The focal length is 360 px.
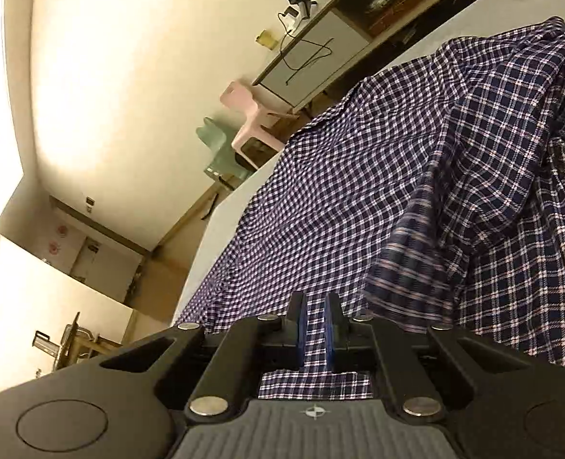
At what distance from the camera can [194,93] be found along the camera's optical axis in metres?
2.321

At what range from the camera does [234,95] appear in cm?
218.6

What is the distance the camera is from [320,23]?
140.1 centimetres

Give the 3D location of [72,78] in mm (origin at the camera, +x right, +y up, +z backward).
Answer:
(-1792, 1225, -2431)

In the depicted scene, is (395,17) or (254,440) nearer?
(254,440)

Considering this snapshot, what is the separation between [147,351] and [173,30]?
2.321m

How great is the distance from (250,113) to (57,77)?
1.858 m

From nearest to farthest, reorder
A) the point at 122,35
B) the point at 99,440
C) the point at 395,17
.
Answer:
the point at 99,440 → the point at 395,17 → the point at 122,35

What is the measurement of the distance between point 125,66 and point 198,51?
662mm

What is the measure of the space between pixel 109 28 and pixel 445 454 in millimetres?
2685

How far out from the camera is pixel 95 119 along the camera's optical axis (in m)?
2.793

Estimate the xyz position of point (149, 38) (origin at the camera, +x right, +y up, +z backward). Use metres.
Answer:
(-0.902, 1.229, -2.004)

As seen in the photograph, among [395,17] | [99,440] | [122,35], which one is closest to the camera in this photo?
[99,440]

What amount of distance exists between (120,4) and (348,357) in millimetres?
2501

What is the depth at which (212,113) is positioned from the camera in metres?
2.433

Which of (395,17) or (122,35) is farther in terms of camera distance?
(122,35)

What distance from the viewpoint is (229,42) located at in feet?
6.296

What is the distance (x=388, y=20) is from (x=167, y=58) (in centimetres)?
147.6

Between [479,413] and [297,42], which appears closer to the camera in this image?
[479,413]

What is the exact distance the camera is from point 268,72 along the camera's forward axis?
1.698 metres

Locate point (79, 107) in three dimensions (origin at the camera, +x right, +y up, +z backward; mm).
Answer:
(-1846, 1061, -2711)

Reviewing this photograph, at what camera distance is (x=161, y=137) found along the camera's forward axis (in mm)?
2776

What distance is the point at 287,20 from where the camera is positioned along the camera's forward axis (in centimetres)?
160.4
